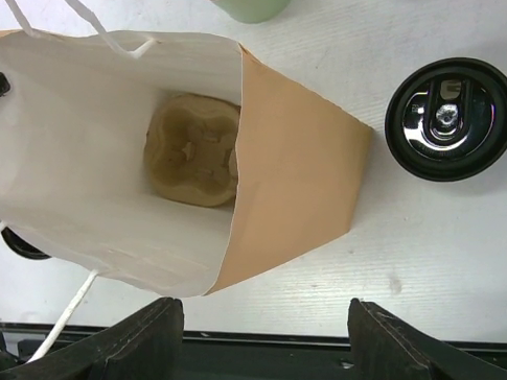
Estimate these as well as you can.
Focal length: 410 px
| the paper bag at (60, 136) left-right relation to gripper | left |
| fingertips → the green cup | 37 cm |
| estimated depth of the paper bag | 32 cm |
